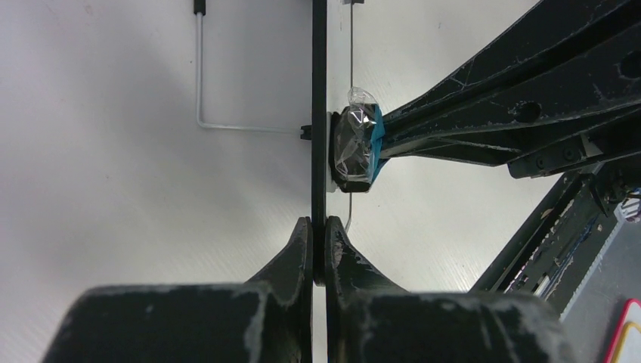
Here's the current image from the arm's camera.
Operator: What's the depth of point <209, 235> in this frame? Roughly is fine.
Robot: 0.29m
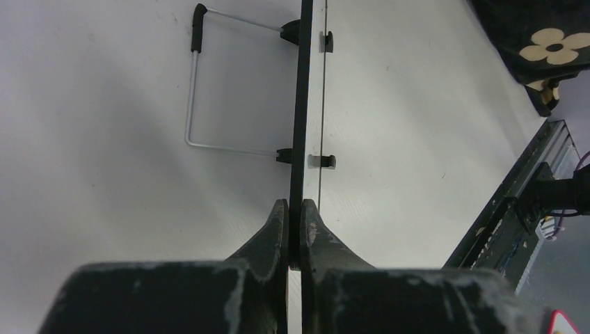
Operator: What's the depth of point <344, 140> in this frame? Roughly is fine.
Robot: 0.40m
